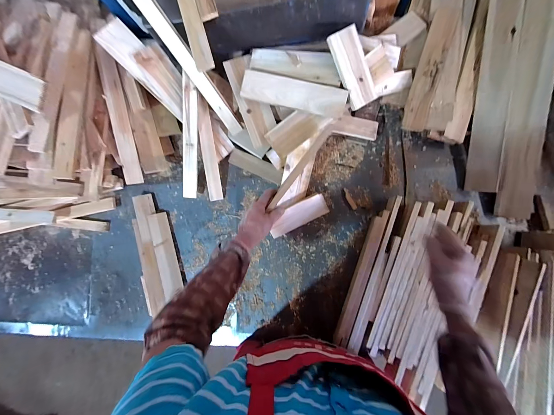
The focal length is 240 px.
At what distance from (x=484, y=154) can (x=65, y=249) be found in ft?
4.39

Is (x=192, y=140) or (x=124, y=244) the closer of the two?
(x=192, y=140)

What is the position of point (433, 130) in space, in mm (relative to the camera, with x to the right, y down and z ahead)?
(426, -210, 646)

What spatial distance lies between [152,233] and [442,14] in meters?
1.04

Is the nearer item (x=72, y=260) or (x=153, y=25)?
(x=153, y=25)

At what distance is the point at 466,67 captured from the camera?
0.63 meters

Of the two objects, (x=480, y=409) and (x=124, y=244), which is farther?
(x=124, y=244)

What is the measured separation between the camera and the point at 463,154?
0.66 metres

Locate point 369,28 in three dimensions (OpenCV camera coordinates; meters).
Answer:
(0.280, -0.544, 0.722)

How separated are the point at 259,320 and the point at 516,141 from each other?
81.9 cm

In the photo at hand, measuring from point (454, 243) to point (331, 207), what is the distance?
0.32 m

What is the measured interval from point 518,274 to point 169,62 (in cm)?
101.8

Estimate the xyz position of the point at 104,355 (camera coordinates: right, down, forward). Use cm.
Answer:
(-109.4, 93.6, 150.5)

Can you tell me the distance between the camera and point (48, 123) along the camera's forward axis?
0.66 meters

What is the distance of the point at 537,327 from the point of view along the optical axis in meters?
0.54

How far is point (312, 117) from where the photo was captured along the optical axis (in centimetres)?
62.3

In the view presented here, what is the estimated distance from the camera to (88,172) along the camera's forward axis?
739 millimetres

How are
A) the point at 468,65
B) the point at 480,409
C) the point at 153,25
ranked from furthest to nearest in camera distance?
the point at 468,65 → the point at 153,25 → the point at 480,409

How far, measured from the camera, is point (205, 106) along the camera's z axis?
0.68 meters

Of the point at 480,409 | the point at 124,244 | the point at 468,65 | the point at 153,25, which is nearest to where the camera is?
the point at 480,409

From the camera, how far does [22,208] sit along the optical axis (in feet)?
2.63

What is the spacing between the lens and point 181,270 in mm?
766

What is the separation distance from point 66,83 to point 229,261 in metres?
0.70
